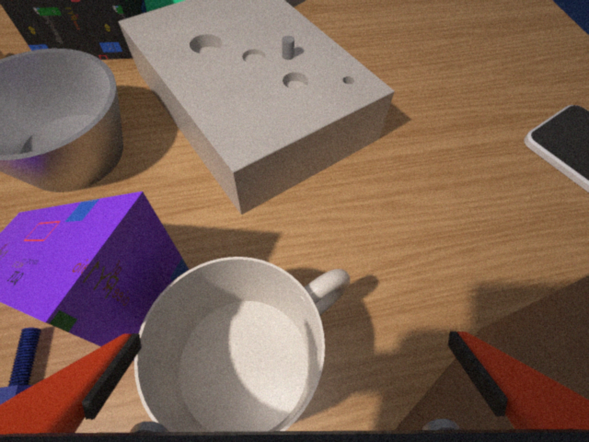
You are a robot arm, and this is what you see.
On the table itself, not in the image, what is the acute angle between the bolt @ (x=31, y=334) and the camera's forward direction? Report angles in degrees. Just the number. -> 11
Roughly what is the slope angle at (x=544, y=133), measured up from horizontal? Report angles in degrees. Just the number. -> 0
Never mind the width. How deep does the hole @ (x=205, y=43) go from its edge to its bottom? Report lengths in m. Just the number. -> 0.011
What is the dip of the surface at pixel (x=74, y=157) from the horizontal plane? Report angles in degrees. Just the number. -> 75
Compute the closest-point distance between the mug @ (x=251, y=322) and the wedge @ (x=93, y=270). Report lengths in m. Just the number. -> 0.011
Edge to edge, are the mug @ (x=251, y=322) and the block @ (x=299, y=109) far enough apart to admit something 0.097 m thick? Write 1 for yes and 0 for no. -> 0
